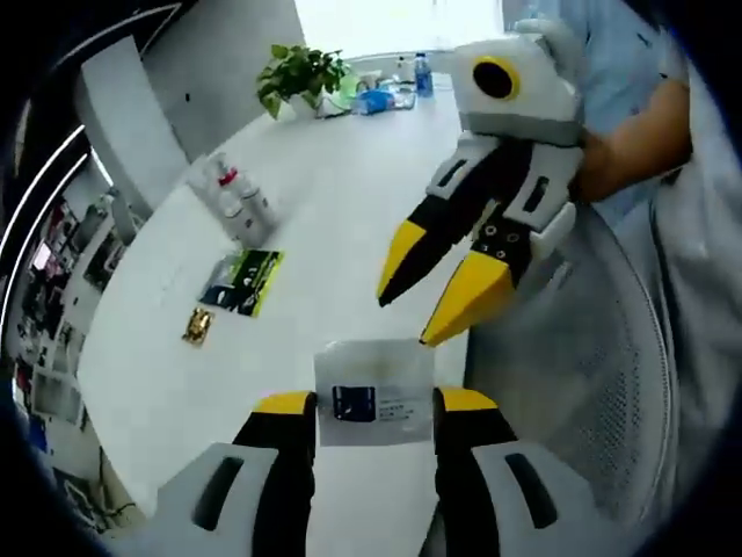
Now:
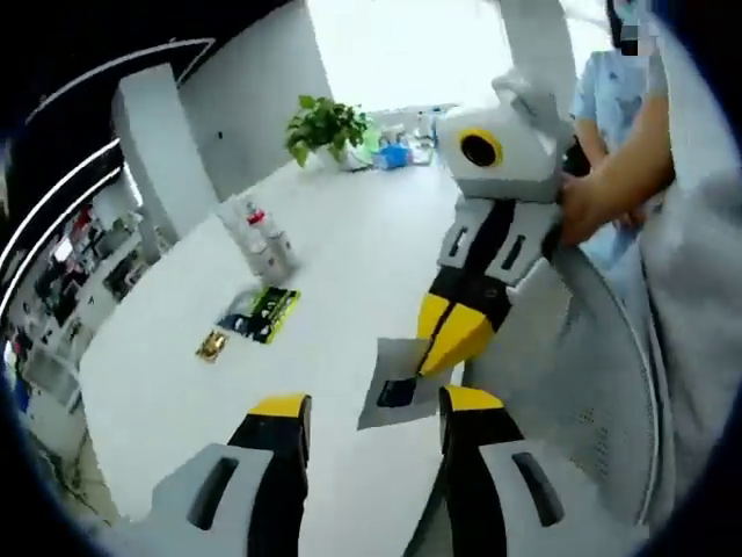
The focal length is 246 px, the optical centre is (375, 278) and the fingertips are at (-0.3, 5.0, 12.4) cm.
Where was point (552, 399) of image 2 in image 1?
[554, 361]
